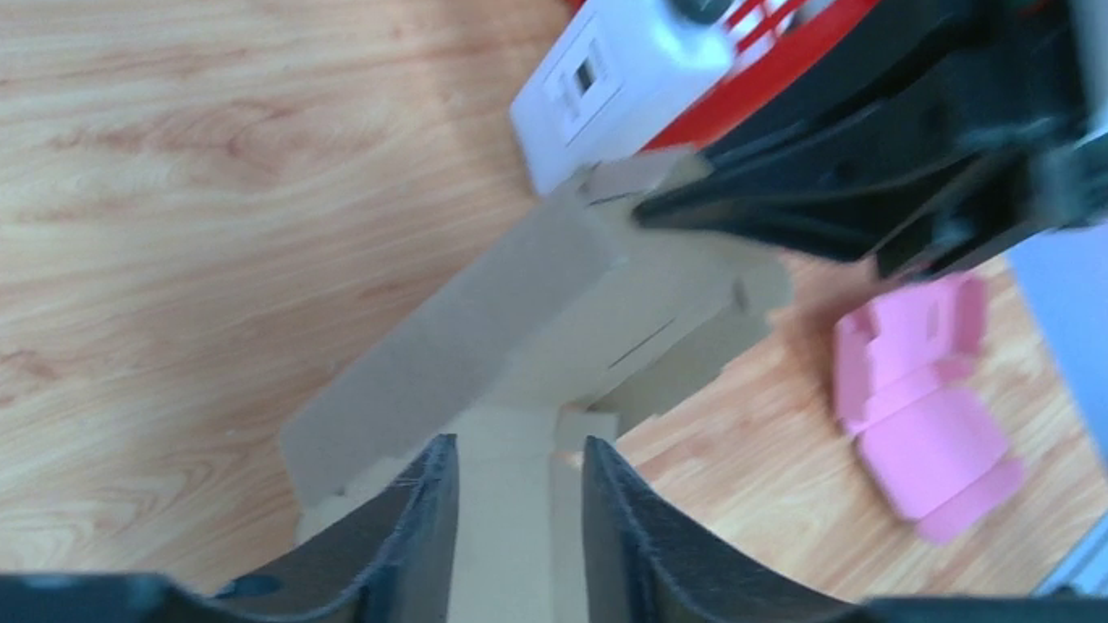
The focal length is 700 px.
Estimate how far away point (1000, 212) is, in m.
0.186
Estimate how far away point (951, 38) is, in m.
0.163
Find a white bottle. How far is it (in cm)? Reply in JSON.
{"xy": [642, 52], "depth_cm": 35.8}
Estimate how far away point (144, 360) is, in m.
0.361
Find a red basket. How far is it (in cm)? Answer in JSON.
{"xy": [796, 12], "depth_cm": 37.1}
